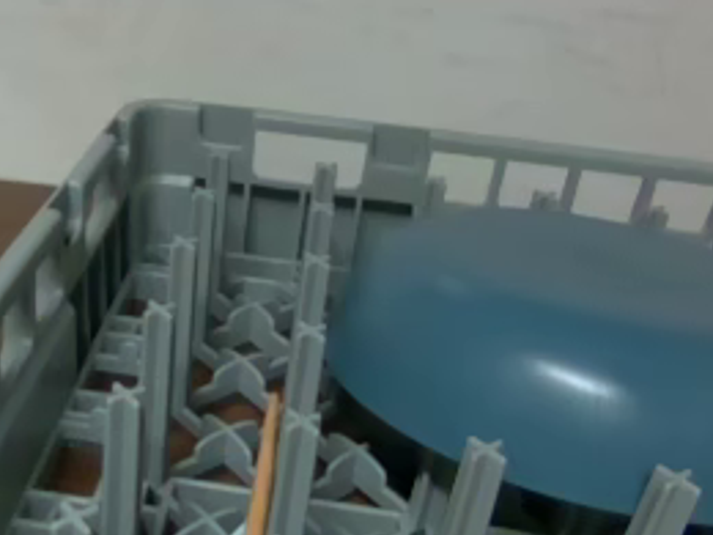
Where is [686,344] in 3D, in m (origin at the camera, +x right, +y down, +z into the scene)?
(0.101, 0.025, 0.297)

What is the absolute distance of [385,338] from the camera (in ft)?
1.023

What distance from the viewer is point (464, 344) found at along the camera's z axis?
29.6cm

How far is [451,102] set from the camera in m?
0.588

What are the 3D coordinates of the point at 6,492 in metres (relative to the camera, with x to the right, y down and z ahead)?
(-0.120, 0.077, 0.288)

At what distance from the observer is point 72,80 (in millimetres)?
571

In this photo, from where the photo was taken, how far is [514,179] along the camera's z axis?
0.486m

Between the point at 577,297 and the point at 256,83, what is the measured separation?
326 mm

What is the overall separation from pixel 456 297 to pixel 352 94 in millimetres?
301

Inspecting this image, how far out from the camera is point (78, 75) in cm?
57.0

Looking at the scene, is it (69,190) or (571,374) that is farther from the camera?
(69,190)

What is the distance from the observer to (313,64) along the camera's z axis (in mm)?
574

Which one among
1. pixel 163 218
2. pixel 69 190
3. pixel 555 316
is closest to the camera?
pixel 555 316

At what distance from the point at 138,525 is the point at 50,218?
121mm

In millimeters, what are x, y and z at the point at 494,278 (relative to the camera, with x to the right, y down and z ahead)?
(46, 4, 319)

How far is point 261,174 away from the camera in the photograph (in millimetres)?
484

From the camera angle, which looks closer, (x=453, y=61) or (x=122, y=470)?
(x=122, y=470)

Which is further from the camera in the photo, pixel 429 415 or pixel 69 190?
pixel 69 190

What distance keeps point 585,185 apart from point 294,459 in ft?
0.943

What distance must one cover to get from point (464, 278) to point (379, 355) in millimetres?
40

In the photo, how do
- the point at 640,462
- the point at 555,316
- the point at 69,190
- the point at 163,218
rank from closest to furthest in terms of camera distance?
1. the point at 640,462
2. the point at 555,316
3. the point at 69,190
4. the point at 163,218

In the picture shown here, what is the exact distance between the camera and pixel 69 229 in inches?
13.84

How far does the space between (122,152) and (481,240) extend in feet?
0.622
